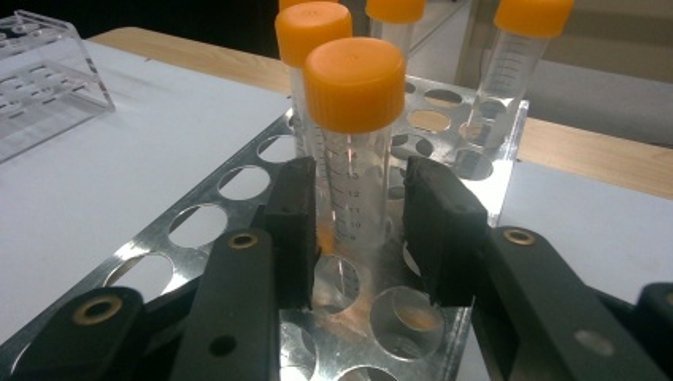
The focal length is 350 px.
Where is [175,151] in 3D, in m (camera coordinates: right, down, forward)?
(-0.124, -0.030, 0.266)

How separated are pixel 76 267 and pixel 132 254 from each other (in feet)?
0.394

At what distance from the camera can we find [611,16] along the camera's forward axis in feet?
3.381

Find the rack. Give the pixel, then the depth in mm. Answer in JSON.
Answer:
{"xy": [199, 230], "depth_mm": 110}

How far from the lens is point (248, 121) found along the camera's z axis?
0.295 m

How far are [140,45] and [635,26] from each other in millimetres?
1307

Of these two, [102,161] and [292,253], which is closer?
[292,253]

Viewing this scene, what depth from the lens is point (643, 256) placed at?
7.49 inches

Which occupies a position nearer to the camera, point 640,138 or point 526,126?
point 526,126

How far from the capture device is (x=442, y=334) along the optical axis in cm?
8.5

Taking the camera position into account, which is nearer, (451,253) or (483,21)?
(451,253)

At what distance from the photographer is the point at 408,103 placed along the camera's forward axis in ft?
0.540

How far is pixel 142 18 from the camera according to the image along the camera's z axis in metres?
1.210

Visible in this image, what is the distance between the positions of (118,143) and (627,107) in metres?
2.041

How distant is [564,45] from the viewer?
3.718 feet

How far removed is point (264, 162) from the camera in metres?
0.135

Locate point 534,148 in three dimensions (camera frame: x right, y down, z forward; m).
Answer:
(0.168, -0.036, 0.291)
